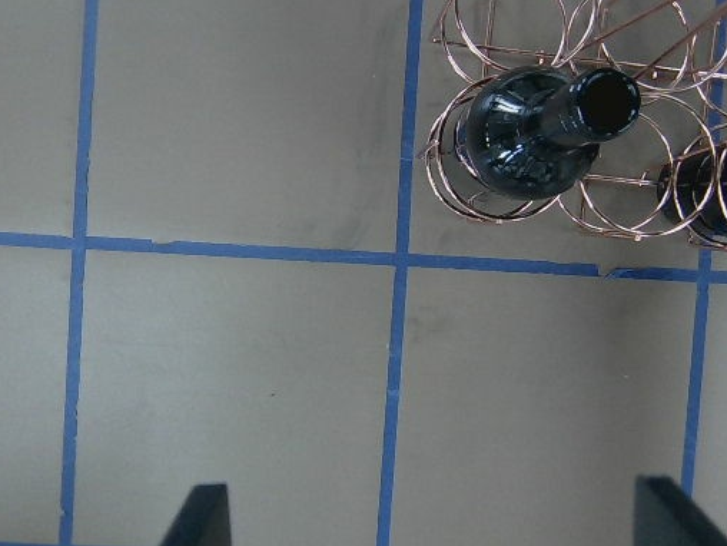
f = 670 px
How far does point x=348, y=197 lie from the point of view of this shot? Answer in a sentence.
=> In this image, the depth of point x=348, y=197 is roughly 50.6 cm.
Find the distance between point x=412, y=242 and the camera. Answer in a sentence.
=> The camera is separated from point x=412, y=242 by 50.9 cm.
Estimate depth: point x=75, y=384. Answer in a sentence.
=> By my estimate, point x=75, y=384 is 51.5 cm from the camera.
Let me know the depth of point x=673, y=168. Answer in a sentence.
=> The range from the camera to point x=673, y=168 is 47.1 cm.
